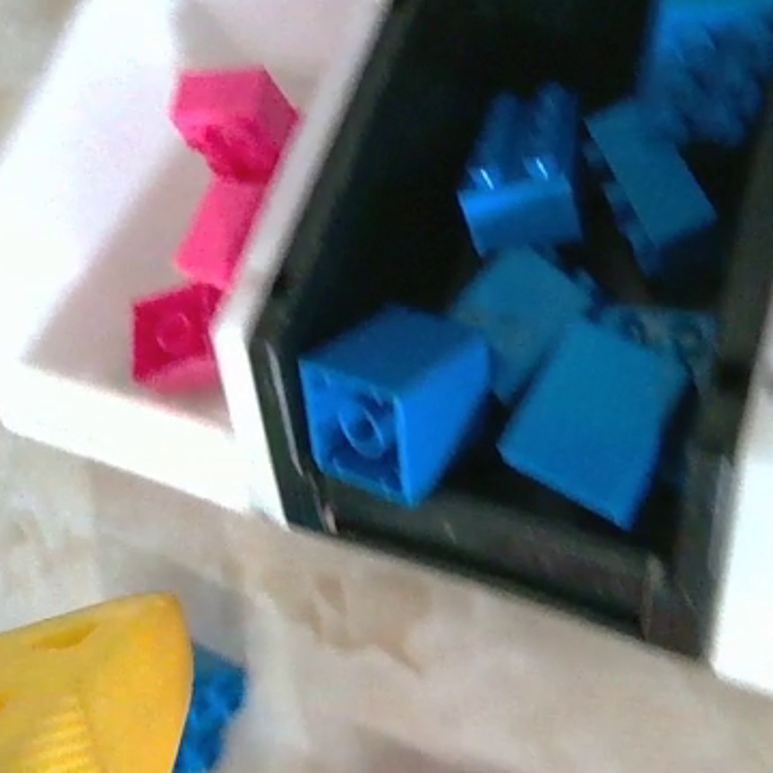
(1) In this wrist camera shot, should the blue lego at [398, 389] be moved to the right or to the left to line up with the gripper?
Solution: Right.
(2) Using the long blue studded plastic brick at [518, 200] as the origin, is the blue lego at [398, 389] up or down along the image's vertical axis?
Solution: Down.
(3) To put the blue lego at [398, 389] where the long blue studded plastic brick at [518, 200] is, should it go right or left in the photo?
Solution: Right.
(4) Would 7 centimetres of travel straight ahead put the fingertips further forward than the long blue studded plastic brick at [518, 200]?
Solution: No.
